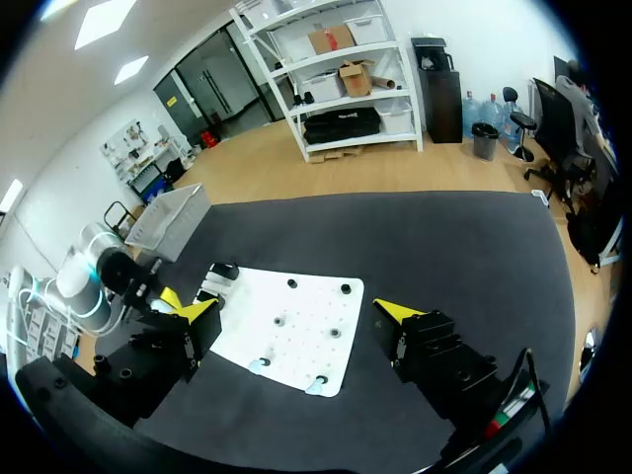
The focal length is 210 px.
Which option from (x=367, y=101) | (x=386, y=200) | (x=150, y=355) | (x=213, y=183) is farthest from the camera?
(x=213, y=183)

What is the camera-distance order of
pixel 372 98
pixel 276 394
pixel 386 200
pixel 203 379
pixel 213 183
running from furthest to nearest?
1. pixel 213 183
2. pixel 372 98
3. pixel 386 200
4. pixel 203 379
5. pixel 276 394

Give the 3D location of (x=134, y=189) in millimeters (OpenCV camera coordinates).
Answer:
(-3020, -746, 2805)

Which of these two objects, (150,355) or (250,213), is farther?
(250,213)

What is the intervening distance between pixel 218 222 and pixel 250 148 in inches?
110.80

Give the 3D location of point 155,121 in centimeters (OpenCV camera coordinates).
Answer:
(-319.6, -235.8, 323.5)

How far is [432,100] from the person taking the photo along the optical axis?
128.6 centimetres

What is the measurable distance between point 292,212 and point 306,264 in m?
0.133

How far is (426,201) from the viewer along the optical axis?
1.026ft

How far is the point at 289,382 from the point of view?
0.208 meters

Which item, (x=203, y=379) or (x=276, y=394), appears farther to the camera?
(x=203, y=379)

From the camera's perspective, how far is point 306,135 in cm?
191.1

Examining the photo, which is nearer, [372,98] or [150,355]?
[150,355]

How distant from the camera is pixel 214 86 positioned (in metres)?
3.037

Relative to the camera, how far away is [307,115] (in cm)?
204.5

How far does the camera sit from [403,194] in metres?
0.346

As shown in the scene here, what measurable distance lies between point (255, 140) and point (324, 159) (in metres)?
1.734

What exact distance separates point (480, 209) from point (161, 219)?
0.954 m

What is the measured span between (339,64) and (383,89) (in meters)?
0.502

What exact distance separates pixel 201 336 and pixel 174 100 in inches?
201.92

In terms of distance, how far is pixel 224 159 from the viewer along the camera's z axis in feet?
10.238

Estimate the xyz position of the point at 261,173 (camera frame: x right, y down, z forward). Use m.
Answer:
(-0.468, -0.642, 2.254)

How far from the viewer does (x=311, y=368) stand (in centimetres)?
21.3
